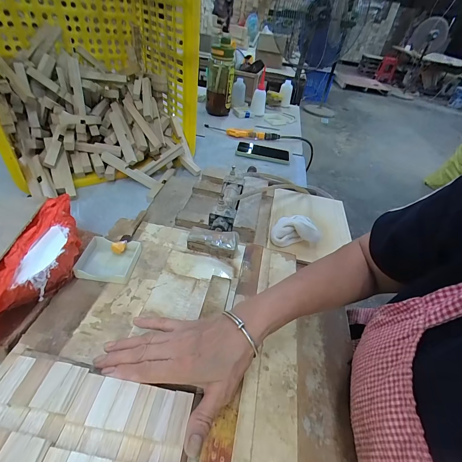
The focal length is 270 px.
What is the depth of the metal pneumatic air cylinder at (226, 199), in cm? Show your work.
Opposite edges: (234, 167), (218, 231)
True span ≈ 12.8 cm
Apparent span = √((234 - 218)² + (231 - 167)²) = 66 px
Depth = focal length · true span / apparent span = 270 · 12.8 / 66 = 52.4 cm
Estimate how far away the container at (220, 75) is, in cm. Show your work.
Opposite edges: (224, 34), (216, 116)
True span ≈ 31.9 cm
Apparent span = √((224 - 216)² + (116 - 34)²) = 82 px
Depth = focal length · true span / apparent span = 270 · 31.9 / 82 = 105.0 cm
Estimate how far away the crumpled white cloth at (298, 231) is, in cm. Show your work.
Opposite edges: (270, 238), (320, 232)
True span ≈ 9.7 cm
Apparent span = √((320 - 270)² + (238 - 232)²) = 50 px
Depth = focal length · true span / apparent span = 270 · 9.7 / 50 = 52.4 cm
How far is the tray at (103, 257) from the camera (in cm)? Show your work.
Opposite edges: (79, 257), (135, 264)
True span ≈ 8.6 cm
Apparent span = √((135 - 79)² + (264 - 257)²) = 56 px
Depth = focal length · true span / apparent span = 270 · 8.6 / 56 = 41.5 cm
